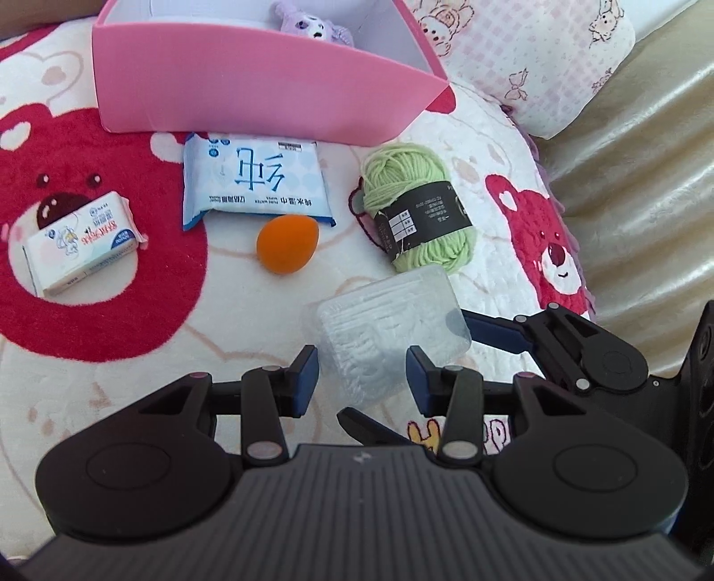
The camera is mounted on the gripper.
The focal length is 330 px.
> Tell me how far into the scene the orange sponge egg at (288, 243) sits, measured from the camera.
0.22 m
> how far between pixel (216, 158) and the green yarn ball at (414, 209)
0.16 m
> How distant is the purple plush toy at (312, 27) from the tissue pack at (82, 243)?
0.33 m
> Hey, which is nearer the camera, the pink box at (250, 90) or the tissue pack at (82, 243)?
the tissue pack
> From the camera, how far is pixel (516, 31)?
0.39 m
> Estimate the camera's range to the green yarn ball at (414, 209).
0.25 m
